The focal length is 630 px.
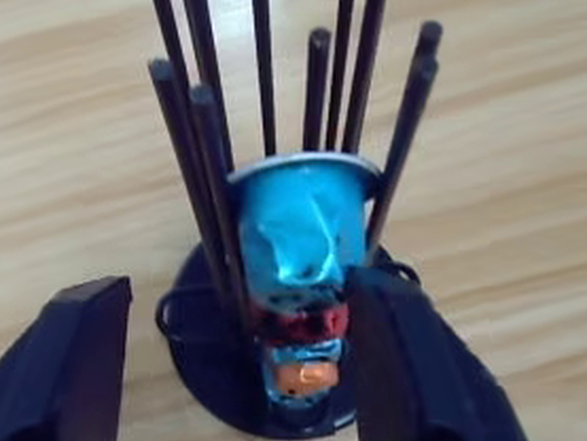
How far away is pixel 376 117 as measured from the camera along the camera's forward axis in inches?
13.29

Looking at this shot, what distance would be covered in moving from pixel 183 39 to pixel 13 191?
0.402 feet

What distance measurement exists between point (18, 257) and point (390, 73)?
21.3cm

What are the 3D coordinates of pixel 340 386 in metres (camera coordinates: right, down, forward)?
(0.020, 0.072, 0.268)

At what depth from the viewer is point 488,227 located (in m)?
0.311

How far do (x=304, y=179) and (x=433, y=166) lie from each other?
21.0cm

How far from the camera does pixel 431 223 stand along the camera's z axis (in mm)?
312

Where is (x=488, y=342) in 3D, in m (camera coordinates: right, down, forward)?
(0.087, 0.055, 0.286)

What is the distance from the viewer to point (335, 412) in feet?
0.867

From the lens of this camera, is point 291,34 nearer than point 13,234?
No

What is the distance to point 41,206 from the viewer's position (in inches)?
12.32

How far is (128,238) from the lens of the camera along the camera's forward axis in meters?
0.306

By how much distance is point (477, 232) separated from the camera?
1.018 ft

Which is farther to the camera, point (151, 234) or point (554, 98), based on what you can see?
point (554, 98)

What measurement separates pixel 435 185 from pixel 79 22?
21.5cm

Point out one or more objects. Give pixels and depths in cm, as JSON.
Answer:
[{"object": "capsule stand", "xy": [280, 200], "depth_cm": 12.6}]

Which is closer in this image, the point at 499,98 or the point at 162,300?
the point at 162,300

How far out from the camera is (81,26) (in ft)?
1.187
